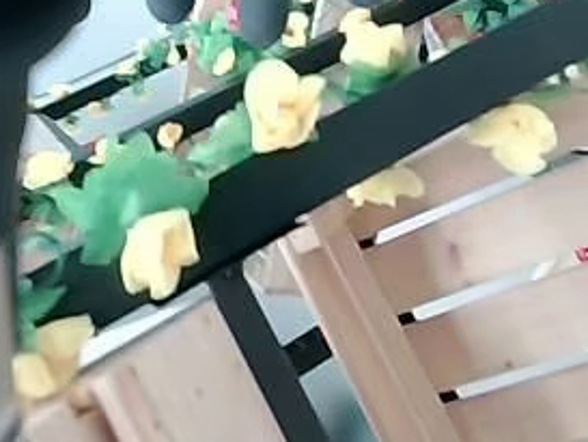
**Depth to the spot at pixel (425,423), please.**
about 66.4 centimeters

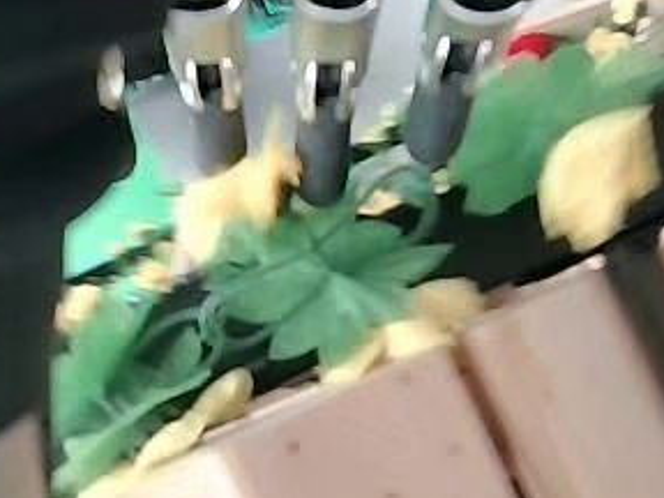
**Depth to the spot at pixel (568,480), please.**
about 18.6 centimeters

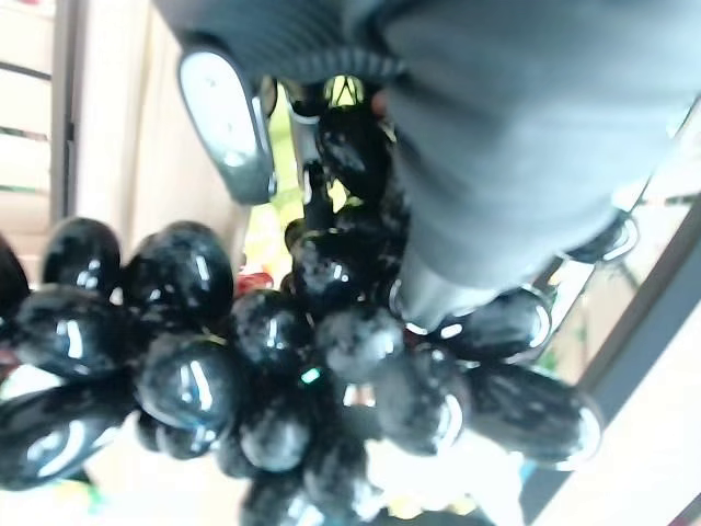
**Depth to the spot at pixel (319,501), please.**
about 8.8 centimeters

